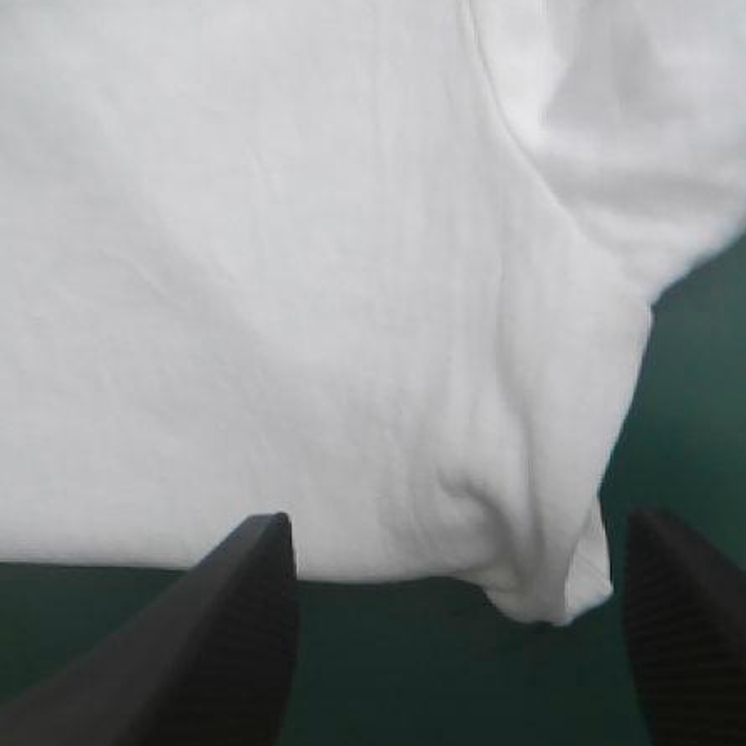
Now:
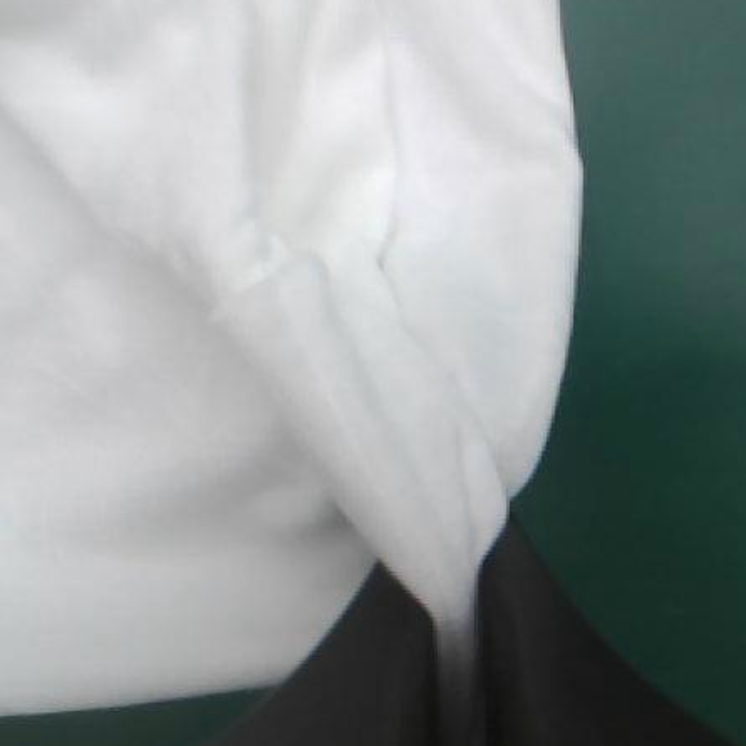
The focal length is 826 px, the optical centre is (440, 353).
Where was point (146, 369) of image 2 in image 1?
[224, 273]
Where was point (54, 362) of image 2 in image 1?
[149, 258]
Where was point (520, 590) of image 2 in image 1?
on the gripper
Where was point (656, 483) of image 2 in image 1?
[634, 445]
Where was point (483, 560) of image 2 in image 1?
on the gripper
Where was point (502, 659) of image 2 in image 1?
on the gripper
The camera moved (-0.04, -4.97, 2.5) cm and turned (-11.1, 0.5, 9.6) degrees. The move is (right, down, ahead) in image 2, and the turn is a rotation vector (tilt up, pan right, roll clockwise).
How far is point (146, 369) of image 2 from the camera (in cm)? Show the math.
Same point in image 1: (224, 273)
Lens distortion: small
Without the rotation = (224, 273) rotated by (11.1, -0.5, -9.6) degrees = (184, 147)
Shift in y = 147 - 369 = -222 px
Pixels from centre = 147 - 353 = -206 px
Depth = (focal length × move down - pixels from centre × move ahead) / shift = (826 × (-4.97) - (-206) × 2.5) / (-222) = (-4105.22 - (-515)) / (-222) = -3590.22 / (-222) = 16.2 cm
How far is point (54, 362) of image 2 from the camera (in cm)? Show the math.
Same point in image 1: (149, 258)
Lens distortion: small
Without the rotation = (149, 258) rotated by (11.1, -0.5, -9.6) degrees = (104, 144)
Shift in y = 144 - 362 = -218 px
Pixels from centre = 144 - 353 = -209 px
Depth = (focal length × move down - pixels from centre × move ahead) / shift = (826 × (-4.97) - (-209) × 2.5) / (-218) = (-4105.22 - (-522.5)) / (-218) = -3582.72 / (-218) = 16.4 cm
